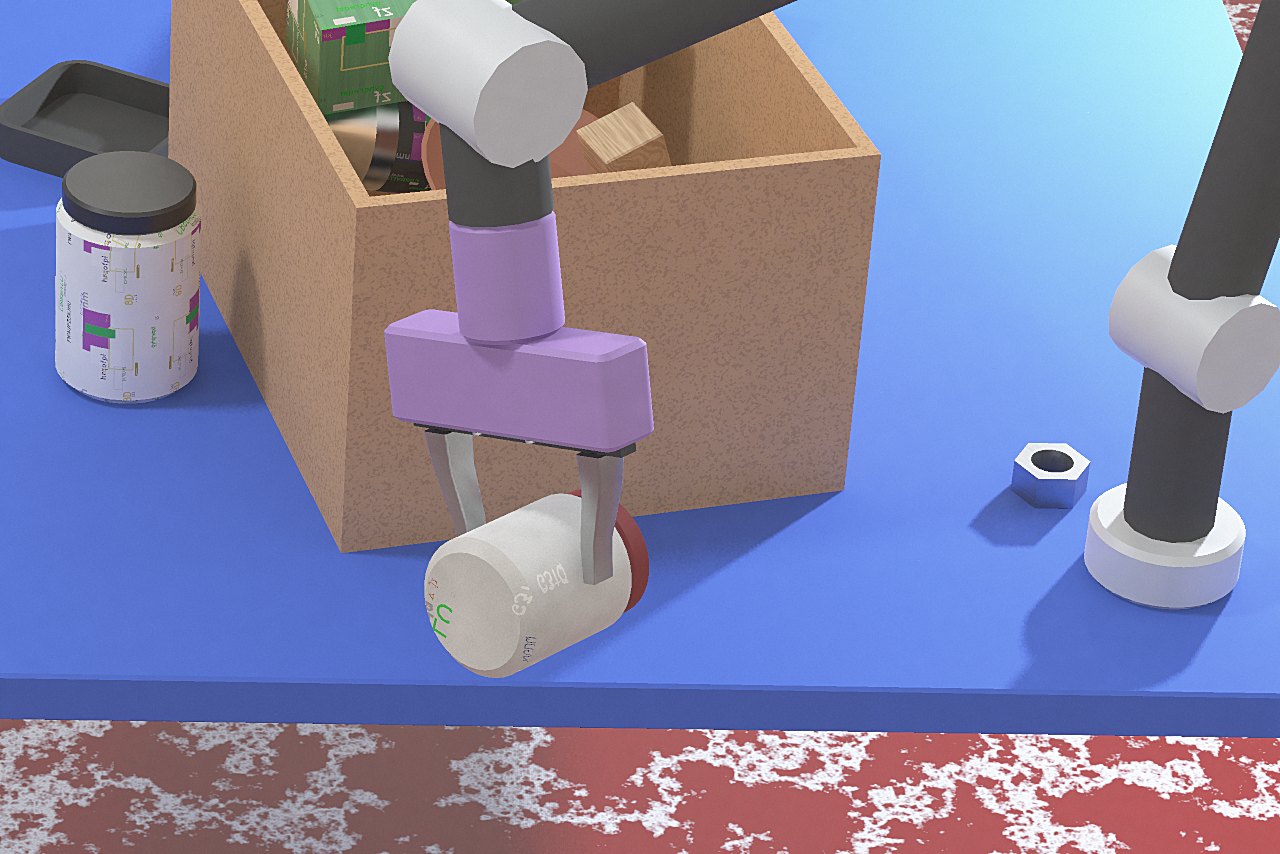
What is the depth value of the tray at (83, 116)? Round it. 10 feet from the camera.
What's the camera depth reading for the block at (623, 142)? Round it. Estimated at 9 feet.
Tell me the distance from the camera to the nut at (1050, 475). Round it. Maybe 9 feet.
Determine the distance from the block at (623, 142) to the nut at (1050, 475). Round it. It's about 1 foot.
How far away from the viewer does the jar at (127, 277) sit? Round it. 9 feet.
Along the viewing direction, how far away is the point at (789, 232)? Round it. Looks like 9 feet.
